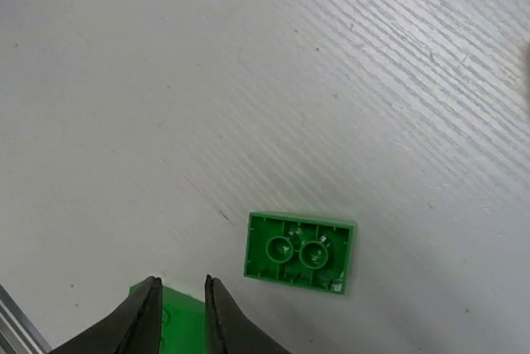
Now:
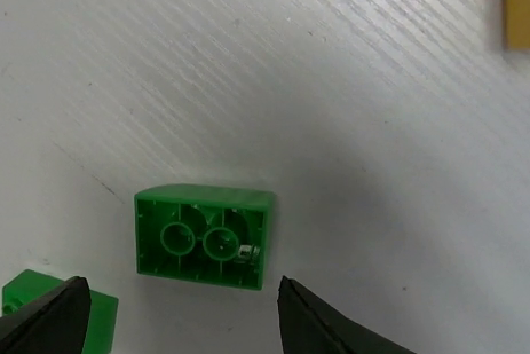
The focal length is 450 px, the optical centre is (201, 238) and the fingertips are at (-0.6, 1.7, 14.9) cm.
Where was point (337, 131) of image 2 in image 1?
[410, 176]
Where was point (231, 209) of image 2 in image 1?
[324, 225]
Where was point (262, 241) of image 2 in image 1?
[346, 254]
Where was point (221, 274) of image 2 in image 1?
[311, 280]
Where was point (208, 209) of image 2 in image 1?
[306, 226]
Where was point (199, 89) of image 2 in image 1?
[303, 142]
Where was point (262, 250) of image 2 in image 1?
[346, 262]
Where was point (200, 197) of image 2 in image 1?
[300, 217]
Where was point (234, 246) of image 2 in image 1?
[323, 258]
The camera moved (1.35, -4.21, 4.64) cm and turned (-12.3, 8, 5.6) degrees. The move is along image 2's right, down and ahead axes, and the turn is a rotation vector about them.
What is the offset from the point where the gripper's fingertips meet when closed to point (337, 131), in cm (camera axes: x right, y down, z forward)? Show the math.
In image 1: (410, 176)
Lens distortion: small
Corrected for the turn = (410, 176) rotated by (12.3, -8, -5.6) degrees = (336, 61)
Disparity in y = 61 - 131 = -70 px
Pixels from centre = 61 - 238 = -177 px
Depth = (focal length * move down - pixels from centre * move ahead) / disparity = (450 * (-4.21) - (-177) * 4.64) / (-70) = (-1894.5 - (-821.28)) / (-70) = -1073.22 / (-70) = 15.3 cm
Right of the camera = (x - centre x) * depth / focal length = (337 - 201) * 15.3 / 450 = 4.6 cm
Down from the camera = (y - centre y) * depth / focal length = (131 - 238) * 15.3 / 450 = -3.6 cm
From the fingertips = (right, down, depth) - fingertips = (4.6, -3.6, 15.3) - (-0.6, 1.7, 14.9) = (5.2, -5.3, 0.4) cm
Is that point where the fingertips would close? no
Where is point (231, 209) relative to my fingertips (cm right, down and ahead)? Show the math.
In image 1: (324, 225)
Lens distortion: small
Corrected for the turn = (324, 225) rotated by (12.3, -8, -5.6) degrees = (255, 119)
Disparity in y = 119 - 209 = -90 px
Pixels from centre = 119 - 238 = -119 px
Depth = (focal length * move down - pixels from centre * move ahead) / disparity = (450 * (-4.21) - (-119) * 4.64) / (-90) = (-1894.5 - (-552.16)) / (-90) = -1342.34 / (-90) = 14.9 cm
Right of the camera = (x - centre x) * depth / focal length = (231 - 201) * 14.9 / 450 = 1.0 cm
Down from the camera = (y - centre y) * depth / focal length = (209 - 238) * 14.9 / 450 = -1.0 cm
From the fingertips = (right, down, depth) - fingertips = (1.0, -1.0, 14.9) - (-0.6, 1.7, 14.9) = (1.6, -2.7, 0.0) cm
Is that point where the fingertips would close? no
